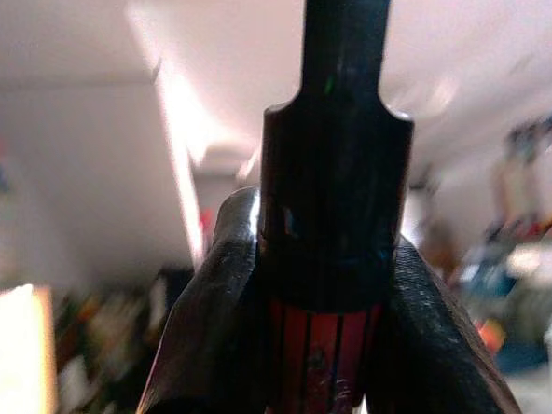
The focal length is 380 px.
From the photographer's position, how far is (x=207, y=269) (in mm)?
64

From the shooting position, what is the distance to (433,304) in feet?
0.188

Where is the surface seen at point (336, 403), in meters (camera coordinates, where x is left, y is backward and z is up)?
(-0.011, -0.067, -0.035)

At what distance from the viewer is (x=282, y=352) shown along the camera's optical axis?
65 mm

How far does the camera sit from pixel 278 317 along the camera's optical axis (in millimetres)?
63

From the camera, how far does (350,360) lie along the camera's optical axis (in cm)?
6.4

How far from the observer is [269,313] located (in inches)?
2.49

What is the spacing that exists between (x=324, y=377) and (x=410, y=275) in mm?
23

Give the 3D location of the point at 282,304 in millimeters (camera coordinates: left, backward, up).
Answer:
(-1, -62, -16)

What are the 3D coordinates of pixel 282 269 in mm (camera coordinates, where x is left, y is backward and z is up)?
(-1, -61, -10)

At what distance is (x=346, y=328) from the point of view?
61 mm

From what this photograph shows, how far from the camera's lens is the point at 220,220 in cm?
8.1

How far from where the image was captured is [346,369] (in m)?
0.064
